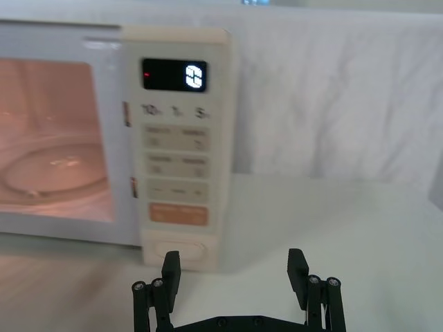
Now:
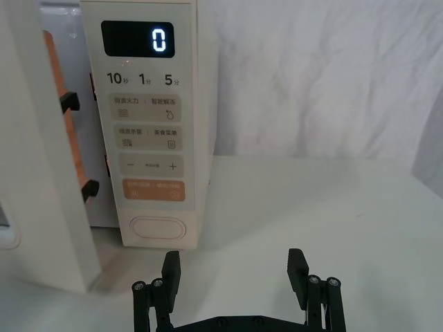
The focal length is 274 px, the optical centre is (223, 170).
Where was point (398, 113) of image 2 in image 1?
[415, 137]
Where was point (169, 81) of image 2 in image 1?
[201, 115]
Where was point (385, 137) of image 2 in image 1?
[401, 160]
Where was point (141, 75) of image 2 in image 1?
[174, 108]
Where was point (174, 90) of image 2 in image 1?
[205, 123]
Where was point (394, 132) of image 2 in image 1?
[410, 156]
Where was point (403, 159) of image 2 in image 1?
[420, 183]
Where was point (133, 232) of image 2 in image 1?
[154, 253]
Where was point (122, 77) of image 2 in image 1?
[156, 109]
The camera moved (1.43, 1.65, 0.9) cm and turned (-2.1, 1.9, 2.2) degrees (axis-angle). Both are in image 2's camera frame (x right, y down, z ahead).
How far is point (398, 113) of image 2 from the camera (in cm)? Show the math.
Match in image 1: (415, 137)
Lens distortion: small
Without the rotation = (415, 137) rotated by (2.1, -1.9, -2.2) degrees = (401, 121)
Disparity in y = 121 - 113 = 8 px, too small to triangulate
Depth by eye ≈ 58.4 cm
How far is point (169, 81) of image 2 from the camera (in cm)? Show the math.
Match in image 1: (201, 115)
Lens distortion: small
Without the rotation = (201, 115) rotated by (2.1, -1.9, -2.2) degrees = (189, 105)
Disparity in y = 105 - 81 = 24 px
Pixels from centre = 105 - 170 = -65 px
Depth = (focal length * move down - pixels from centre * move ahead) / disparity = (274 * 1.65 - (-65) * 0.9) / 24 = (452.1 - (-58.5)) / 24 = 510.6 / 24 = 21.3 cm
